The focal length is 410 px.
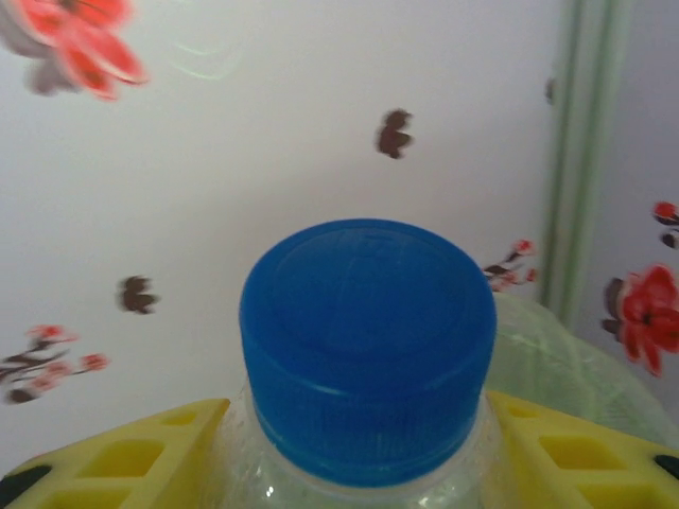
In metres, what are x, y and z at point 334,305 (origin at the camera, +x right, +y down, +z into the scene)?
(-0.001, 0.008, 0.066)

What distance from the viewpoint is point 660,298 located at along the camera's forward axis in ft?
1.17

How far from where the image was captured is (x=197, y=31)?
282mm

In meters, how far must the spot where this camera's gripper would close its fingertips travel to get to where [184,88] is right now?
0.28

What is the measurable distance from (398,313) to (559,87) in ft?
1.25

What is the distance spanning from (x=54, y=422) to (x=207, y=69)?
1.253 feet

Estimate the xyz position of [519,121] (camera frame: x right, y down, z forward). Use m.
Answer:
(0.162, -0.122, 0.375)

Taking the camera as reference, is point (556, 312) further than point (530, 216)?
Yes

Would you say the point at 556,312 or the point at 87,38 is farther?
the point at 556,312

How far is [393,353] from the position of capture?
60mm

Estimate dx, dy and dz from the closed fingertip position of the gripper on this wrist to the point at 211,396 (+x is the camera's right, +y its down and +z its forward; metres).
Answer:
(-0.144, 0.117, 0.355)

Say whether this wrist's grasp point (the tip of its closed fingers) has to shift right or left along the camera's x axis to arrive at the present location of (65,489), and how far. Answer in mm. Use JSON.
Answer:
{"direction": "left", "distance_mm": 41}

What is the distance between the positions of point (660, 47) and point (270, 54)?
0.918 feet

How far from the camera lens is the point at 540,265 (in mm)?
468

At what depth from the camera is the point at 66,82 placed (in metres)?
0.28

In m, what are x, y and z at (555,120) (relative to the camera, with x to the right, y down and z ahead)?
(0.197, -0.125, 0.379)

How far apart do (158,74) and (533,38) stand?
297mm

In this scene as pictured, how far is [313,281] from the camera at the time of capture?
70 mm

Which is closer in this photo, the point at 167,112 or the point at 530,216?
the point at 167,112

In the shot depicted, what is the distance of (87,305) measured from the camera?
36.3 centimetres

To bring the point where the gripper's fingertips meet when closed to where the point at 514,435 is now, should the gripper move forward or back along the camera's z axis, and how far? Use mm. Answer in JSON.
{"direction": "back", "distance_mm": 23}

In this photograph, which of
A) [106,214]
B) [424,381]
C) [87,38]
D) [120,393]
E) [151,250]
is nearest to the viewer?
[424,381]

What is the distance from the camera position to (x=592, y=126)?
0.36 meters

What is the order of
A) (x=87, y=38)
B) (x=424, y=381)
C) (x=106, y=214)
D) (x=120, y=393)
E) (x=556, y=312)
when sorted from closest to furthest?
(x=424, y=381)
(x=87, y=38)
(x=106, y=214)
(x=120, y=393)
(x=556, y=312)

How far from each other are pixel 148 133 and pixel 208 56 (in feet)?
0.24

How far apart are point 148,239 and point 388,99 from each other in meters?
0.23

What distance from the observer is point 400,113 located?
13.59 inches
